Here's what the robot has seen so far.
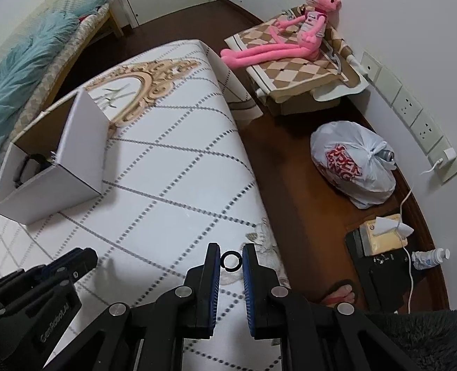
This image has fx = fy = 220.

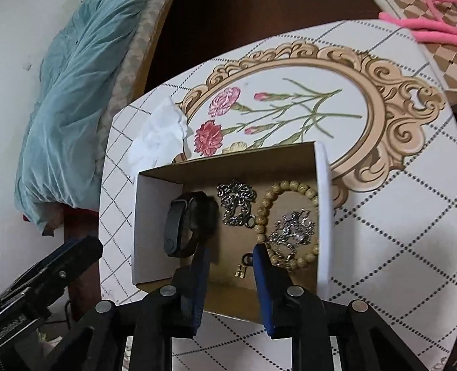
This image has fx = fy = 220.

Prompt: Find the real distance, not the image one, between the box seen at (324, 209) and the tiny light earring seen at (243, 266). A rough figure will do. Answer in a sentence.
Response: That's roughly 120 millimeters.

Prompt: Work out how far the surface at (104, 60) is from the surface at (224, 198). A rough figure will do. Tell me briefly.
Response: Around 498 millimeters.

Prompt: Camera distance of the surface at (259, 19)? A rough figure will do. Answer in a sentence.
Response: It's about 818 millimeters away.

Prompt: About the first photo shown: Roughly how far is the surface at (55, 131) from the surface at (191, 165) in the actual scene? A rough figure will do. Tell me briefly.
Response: ~225 millimeters

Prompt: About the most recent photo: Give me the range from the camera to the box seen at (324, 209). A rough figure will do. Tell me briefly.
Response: 112 millimeters or so.

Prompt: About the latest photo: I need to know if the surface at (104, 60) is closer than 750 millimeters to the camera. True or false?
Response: true

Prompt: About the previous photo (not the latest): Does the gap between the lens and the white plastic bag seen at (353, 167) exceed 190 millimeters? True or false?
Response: true

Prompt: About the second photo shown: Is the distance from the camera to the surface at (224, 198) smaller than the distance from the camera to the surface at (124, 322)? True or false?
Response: false

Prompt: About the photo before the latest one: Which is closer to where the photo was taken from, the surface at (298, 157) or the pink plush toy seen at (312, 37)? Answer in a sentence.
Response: The pink plush toy seen at (312, 37) is the nearer one.

